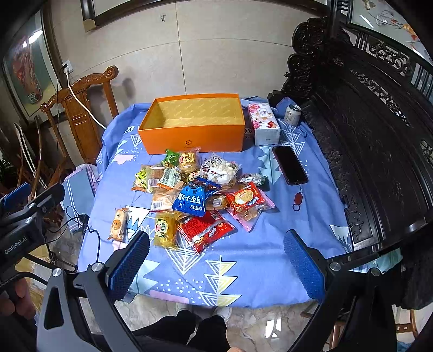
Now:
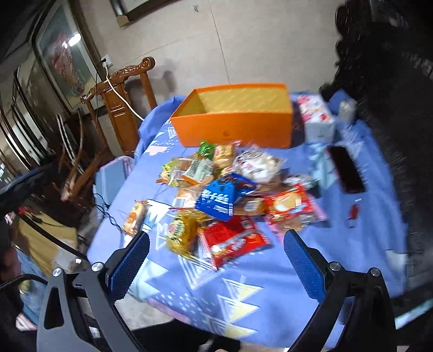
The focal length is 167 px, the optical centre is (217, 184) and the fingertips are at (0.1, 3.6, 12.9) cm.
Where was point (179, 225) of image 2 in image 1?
[163, 224]
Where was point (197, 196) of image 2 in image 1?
[173, 199]
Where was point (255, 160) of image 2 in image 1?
[217, 167]
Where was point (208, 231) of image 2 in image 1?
[186, 226]
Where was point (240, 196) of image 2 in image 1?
[209, 196]
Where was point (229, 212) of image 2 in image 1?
[203, 209]
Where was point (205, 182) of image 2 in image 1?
[177, 187]
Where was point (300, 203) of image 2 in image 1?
[254, 196]
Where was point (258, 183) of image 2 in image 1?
[220, 185]
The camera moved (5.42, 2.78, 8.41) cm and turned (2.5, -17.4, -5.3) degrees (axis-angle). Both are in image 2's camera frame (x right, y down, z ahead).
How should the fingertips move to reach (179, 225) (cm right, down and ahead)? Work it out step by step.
Match in image 1: (163, 224)
Lens distortion: too large to triangulate
Depth ≈ 31.2 cm
Right of the camera ≈ -7.4 cm
Down from the camera ≈ 8.0 cm
Offset = (right, down, depth) - fingertips = (-7.4, 8.0, 31.2) - (0.1, 3.6, 12.9) = (-7.5, 4.4, 18.3) cm
Between the fingers? no
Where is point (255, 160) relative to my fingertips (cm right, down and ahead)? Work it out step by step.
Match in image 1: (217, 167)
Lens distortion: too large to triangulate
Depth ≈ 30.8 cm
Right of the camera ≈ 7.3 cm
Down from the camera ≈ -4.5 cm
Offset = (right, down, depth) - fingertips = (7.3, -4.5, 30.8) - (0.1, 3.6, 12.9) = (7.2, -8.1, 17.9) cm
Between the fingers? no
